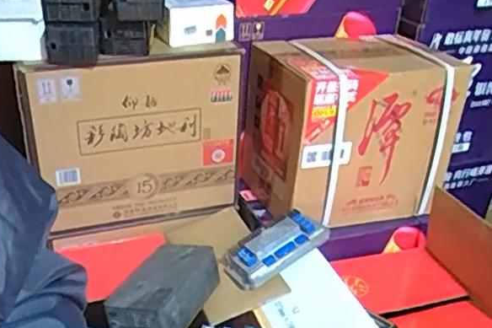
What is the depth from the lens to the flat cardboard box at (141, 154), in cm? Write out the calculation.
Edges: (23, 139), (237, 139)
Physical size across the line of sight ≈ 38.7 cm
Apparent size = 237 - 23 = 214 px
Focal length ≈ 560 px
Distance from the camera = focal length * physical size / apparent size = 560 * 38.7 / 214 = 101.3 cm
